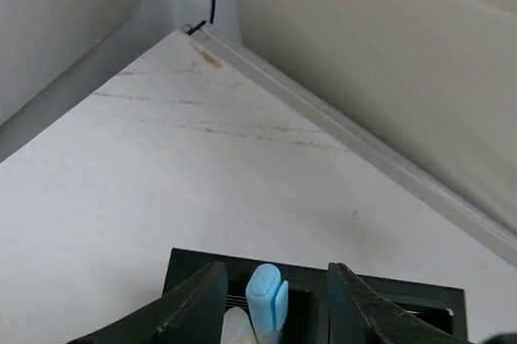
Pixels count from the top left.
Measured along the approach axis, the fingertips are short of the blue marker by 1.8 centimetres.
The left/right displacement of the blue marker relative to the tool tip is 0.6 centimetres to the left.
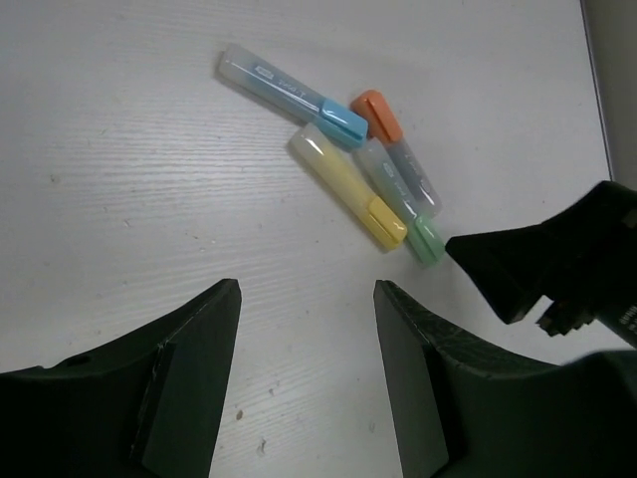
Measured along the approach axis, the fingertips are short of the blue marker @ (242, 67) by 17.1 centimetres.
The left/right displacement of the blue marker @ (242, 67) relative to the tool tip is 4.6 centimetres to the left.
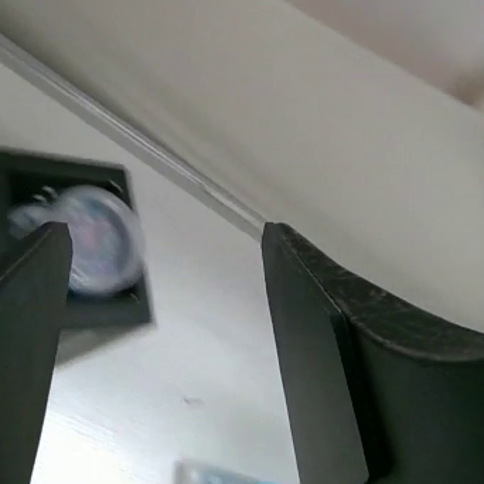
The left/right displacement of the blue marker relative to the tool tip is 1.7 centimetres to the right.
